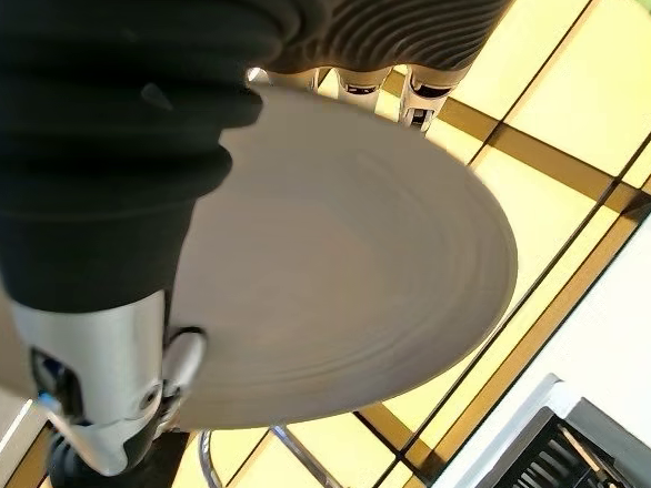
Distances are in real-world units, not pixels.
1. dist the spot at pixel (168, 250) to the spot at pixel (437, 210)? Use a full sentence.
Taking depth into account, the spot at pixel (168, 250) and the spot at pixel (437, 210) are 3.3 in apart.
2. dist the spot at pixel (420, 256) to the spot at pixel (407, 14)? Use a full sentence.
Taking depth into account, the spot at pixel (420, 256) and the spot at pixel (407, 14) are 4.0 in apart.
3. dist the spot at pixel (346, 50) to the spot at pixel (442, 18)? Use a full sentence.
Taking depth into account, the spot at pixel (346, 50) and the spot at pixel (442, 18) are 0.9 in apart.
4. How far does the camera sit from the spot at pixel (407, 14)? Use a full sentence.
The spot at pixel (407, 14) is at a depth of 3.2 in.
5. Now determine: the spot at pixel (231, 70) or the spot at pixel (346, 50), which is farther from the camera? Use a full sentence.
Comparing the spot at pixel (231, 70) with the spot at pixel (346, 50), the object at greater depth is the spot at pixel (346, 50).
6. distance camera the spot at pixel (437, 210)
Use a full sentence.
From the lens, the spot at pixel (437, 210) is about 4.7 in away.
7. Tell me the distance between the camera and the spot at pixel (420, 256). Tell me briefly.
The spot at pixel (420, 256) sits 6.3 in from the camera.
